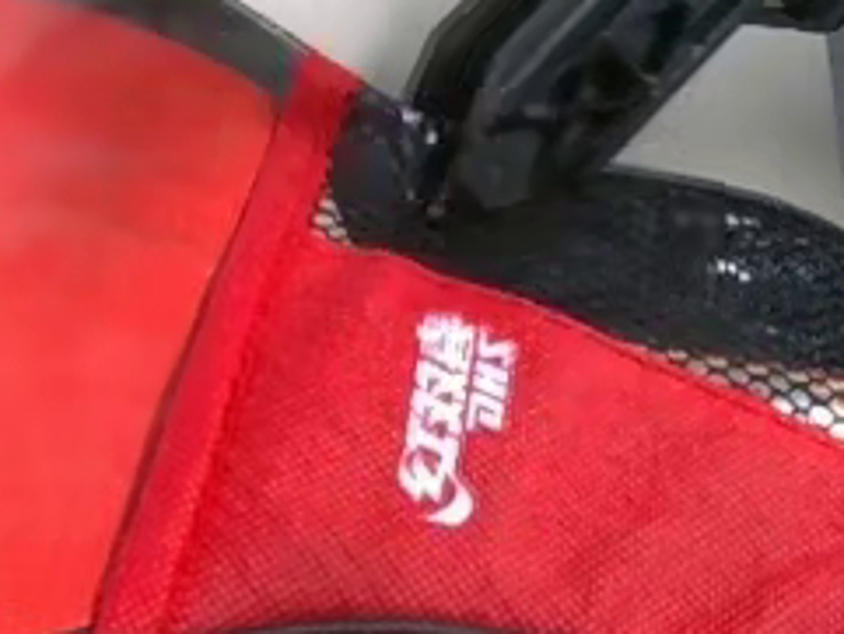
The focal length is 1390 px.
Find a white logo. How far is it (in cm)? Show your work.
Location: (460, 383)
Edge pixels: (409, 415), (503, 428)
Span in the image = sqrt((503 - 409)^2 + (428 - 415)^2) = 95 px
Actual span ≈ 1.4 cm
Distance = focal length * actual span / span in the image = 1390 * 1.4 / 95 = 20.5 cm
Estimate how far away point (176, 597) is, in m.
0.183
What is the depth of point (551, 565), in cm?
19.5
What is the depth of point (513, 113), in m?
0.223
